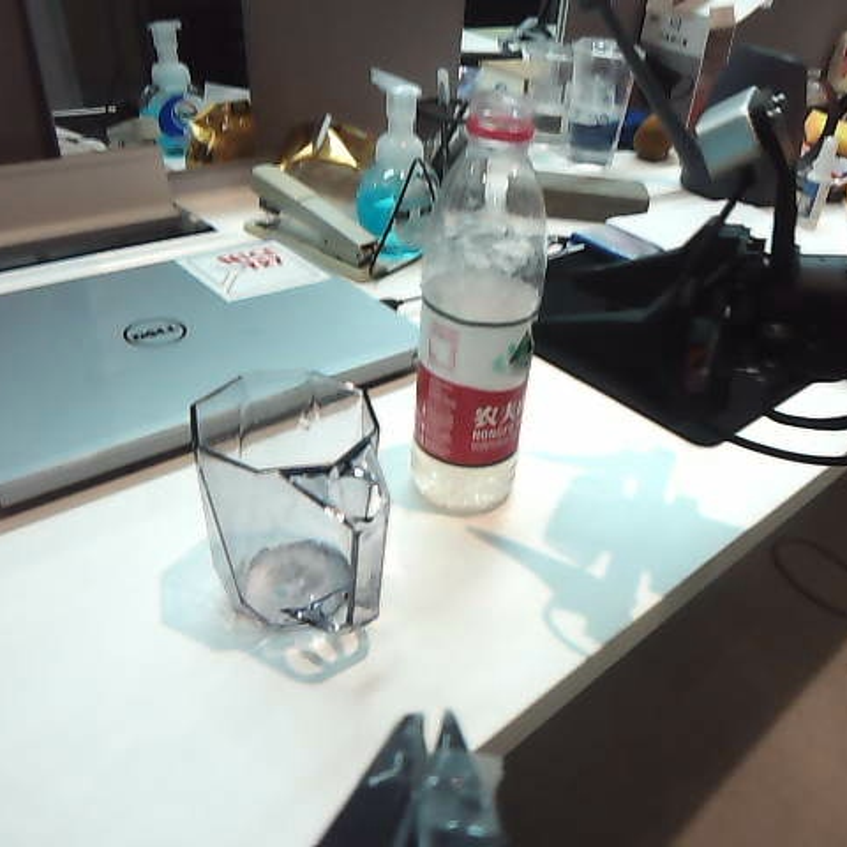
measured fingertip distance to the bottle @ x=486, y=239 (cm): 30.4
